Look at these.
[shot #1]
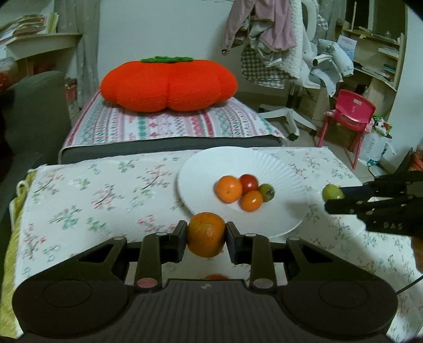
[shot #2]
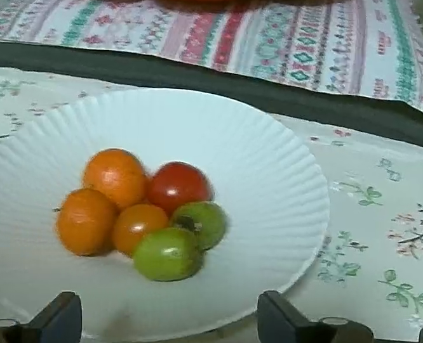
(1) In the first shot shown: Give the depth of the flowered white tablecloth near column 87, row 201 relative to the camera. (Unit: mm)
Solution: 276 millimeters
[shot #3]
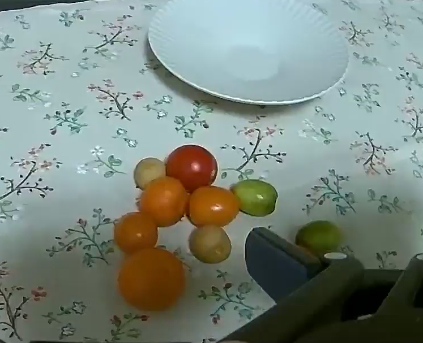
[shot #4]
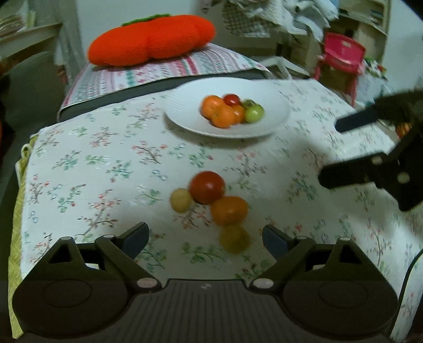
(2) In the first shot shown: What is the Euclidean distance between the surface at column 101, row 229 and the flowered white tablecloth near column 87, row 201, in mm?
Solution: 64 millimeters
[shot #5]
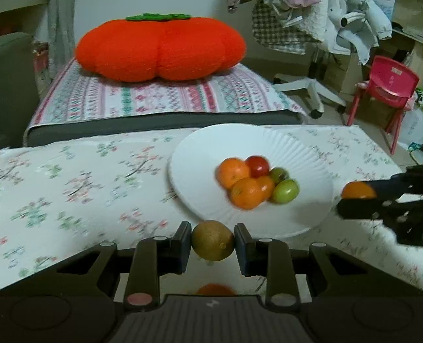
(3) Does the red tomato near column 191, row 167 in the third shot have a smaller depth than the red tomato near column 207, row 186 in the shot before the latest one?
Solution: no
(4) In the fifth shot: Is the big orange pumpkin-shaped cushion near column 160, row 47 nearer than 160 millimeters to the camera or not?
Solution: no
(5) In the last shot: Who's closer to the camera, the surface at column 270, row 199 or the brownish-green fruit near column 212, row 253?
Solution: the brownish-green fruit near column 212, row 253
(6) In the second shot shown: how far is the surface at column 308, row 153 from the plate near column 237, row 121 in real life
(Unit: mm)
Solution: 59 millimeters
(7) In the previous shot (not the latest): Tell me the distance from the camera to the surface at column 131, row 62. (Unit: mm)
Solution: 382 millimeters
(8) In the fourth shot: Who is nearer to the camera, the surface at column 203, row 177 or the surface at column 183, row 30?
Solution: the surface at column 203, row 177
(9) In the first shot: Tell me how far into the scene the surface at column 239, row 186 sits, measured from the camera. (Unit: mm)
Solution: 301 millimeters
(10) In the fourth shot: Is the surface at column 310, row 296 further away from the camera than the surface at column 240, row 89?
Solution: no
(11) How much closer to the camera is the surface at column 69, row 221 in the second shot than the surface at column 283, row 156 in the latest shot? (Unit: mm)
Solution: 111 millimeters
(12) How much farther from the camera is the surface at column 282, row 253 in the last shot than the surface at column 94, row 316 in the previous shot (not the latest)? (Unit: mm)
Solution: 52 millimeters
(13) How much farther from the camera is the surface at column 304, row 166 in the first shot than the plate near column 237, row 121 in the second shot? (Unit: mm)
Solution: 117 millimeters
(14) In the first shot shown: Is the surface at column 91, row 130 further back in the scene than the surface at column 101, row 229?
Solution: yes
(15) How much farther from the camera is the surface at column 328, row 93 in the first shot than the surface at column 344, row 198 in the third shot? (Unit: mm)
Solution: 705 millimeters
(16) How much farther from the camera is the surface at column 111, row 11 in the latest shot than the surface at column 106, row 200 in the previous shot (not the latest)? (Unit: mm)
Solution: 1163 millimeters
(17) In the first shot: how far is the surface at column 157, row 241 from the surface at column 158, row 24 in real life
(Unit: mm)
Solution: 1888 millimeters
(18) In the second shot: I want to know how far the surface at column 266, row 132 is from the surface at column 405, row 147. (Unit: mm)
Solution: 136 millimeters
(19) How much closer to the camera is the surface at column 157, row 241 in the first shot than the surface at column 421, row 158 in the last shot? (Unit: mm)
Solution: 1033 millimeters
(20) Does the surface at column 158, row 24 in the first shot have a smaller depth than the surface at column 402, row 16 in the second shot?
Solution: no
